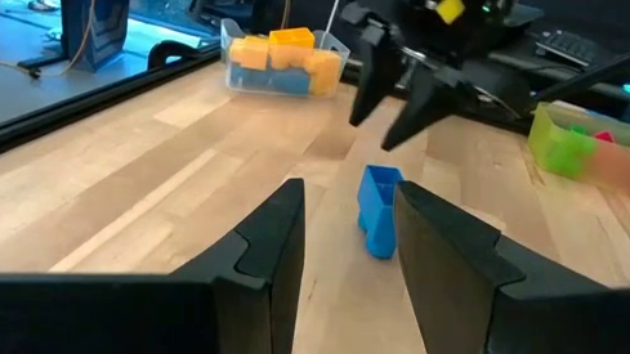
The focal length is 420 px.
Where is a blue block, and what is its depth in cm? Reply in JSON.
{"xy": [376, 193], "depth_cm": 36.0}
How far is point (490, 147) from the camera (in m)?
0.62
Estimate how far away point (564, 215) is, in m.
0.48
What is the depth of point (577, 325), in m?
0.04
